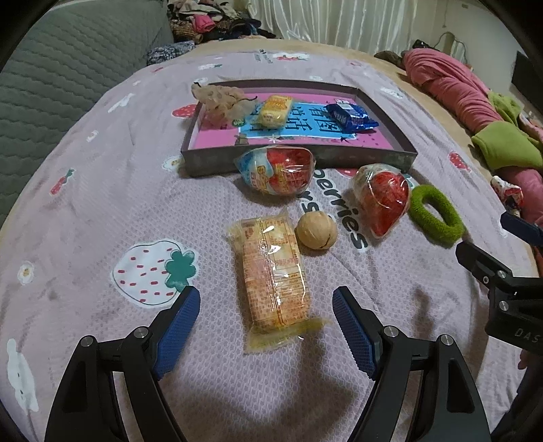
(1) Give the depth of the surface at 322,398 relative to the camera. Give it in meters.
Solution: 0.102 meters.
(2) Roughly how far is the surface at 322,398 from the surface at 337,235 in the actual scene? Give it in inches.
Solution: 4.9 inches.
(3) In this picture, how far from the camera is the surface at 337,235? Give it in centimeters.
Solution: 16.3 centimeters.
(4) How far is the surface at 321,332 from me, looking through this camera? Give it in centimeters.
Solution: 13.0 centimeters.
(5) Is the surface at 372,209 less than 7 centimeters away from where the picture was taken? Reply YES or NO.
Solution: NO.
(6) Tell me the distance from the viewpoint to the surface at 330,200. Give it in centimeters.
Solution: 20.5 centimeters.
